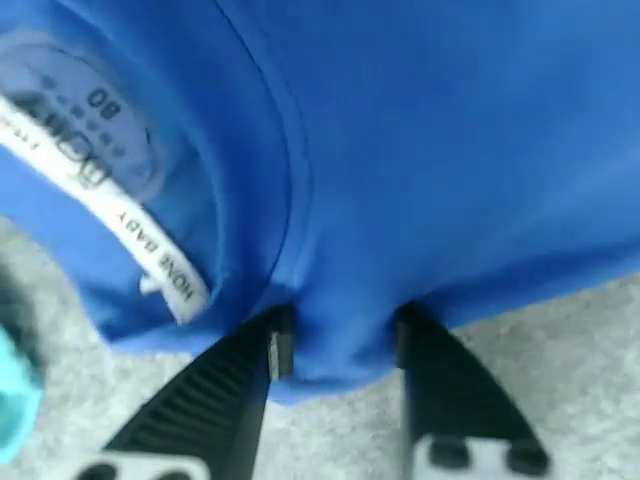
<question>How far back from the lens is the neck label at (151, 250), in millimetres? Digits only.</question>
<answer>109</answer>
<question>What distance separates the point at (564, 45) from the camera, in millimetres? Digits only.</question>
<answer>95</answer>
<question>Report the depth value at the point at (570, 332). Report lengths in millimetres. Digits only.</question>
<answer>136</answer>
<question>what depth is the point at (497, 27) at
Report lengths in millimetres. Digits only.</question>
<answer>92</answer>
